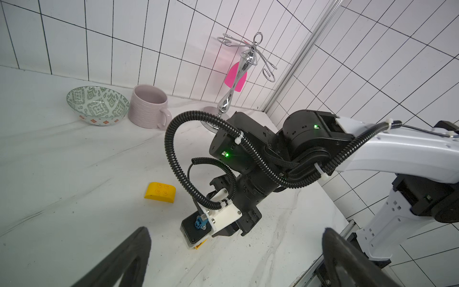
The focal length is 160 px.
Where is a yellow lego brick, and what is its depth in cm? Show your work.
Pixel: (160, 191)
Edge pixels: (147, 189), (174, 194)
Size in the image = √((174 − 147)² + (194 − 189)²) = 27 px
Real size ≈ 6.0 cm
Distance = focal length × real size / size in the image = 160 × 6.0 / 27 = 35.6 cm
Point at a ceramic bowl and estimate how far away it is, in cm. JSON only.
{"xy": [99, 105], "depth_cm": 43.3}
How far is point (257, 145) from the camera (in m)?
0.210
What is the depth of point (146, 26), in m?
0.496
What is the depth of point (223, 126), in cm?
19.0
